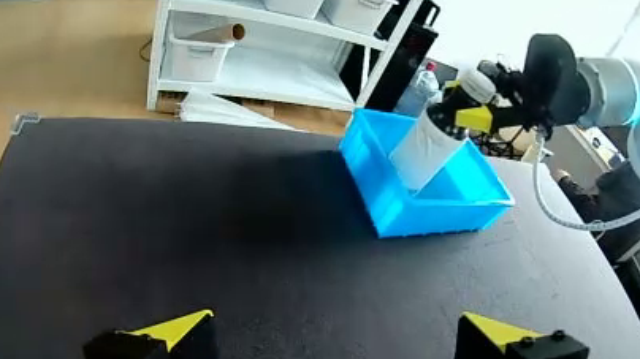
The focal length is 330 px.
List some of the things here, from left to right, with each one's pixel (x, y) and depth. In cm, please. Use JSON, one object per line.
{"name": "white plastic basket", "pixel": [189, 60], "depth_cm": 131.0}
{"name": "cardboard tube", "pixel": [232, 32], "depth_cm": 125.7}
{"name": "white metal shelf", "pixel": [247, 71], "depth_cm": 161.5}
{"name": "clear plastic bottle", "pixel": [423, 87], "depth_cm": 192.4}
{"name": "blue plastic bin", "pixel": [466, 195], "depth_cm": 52.7}

